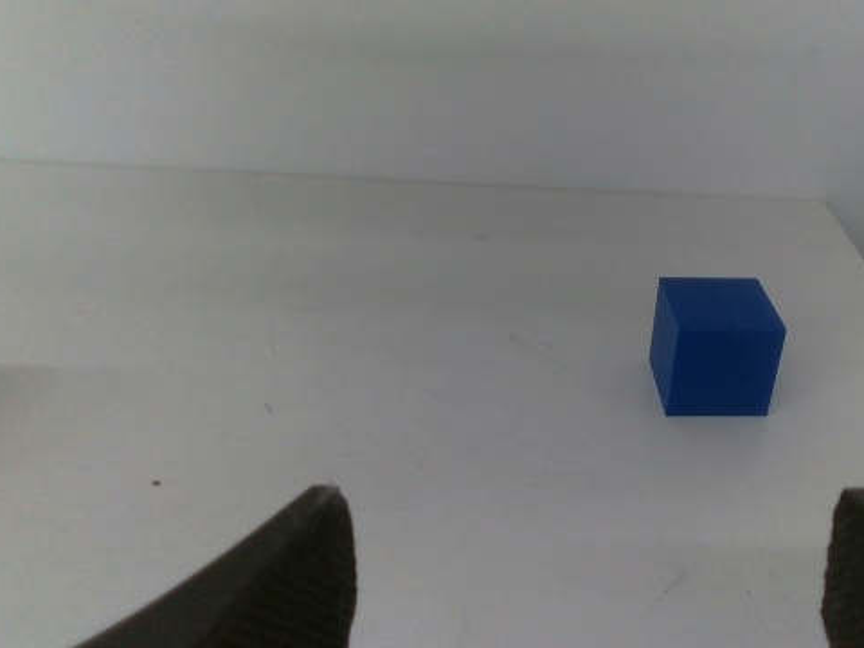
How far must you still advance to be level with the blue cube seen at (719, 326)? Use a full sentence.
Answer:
Along where the gripper points, the separation between its tips and the blue cube seen at (719, 326) is 255 mm.
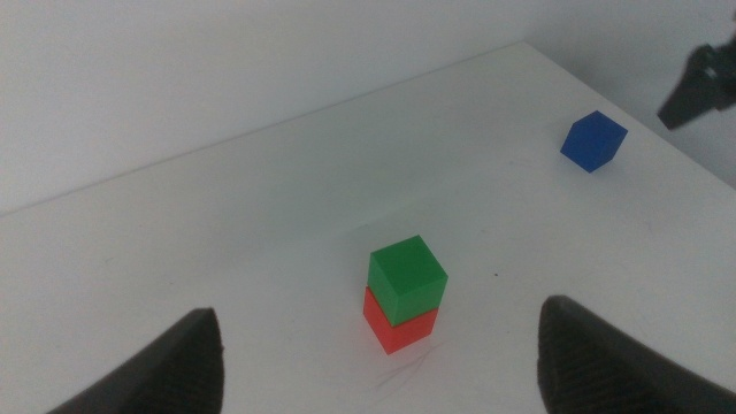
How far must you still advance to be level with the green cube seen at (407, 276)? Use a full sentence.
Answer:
Along where the gripper points, the separation between its tips and the green cube seen at (407, 276) is 290 mm.
